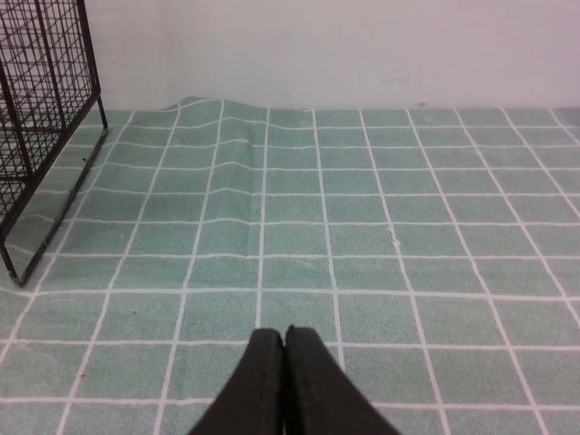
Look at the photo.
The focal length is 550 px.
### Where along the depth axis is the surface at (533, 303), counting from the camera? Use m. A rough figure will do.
It's 0.35 m away.

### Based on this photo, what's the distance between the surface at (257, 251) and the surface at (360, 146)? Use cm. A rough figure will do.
Looks like 18 cm.

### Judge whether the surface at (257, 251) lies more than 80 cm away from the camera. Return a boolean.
false

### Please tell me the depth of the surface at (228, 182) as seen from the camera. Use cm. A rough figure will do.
Looks like 45 cm.

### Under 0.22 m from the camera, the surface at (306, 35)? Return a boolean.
false

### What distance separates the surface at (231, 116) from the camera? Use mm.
Looks like 543 mm.

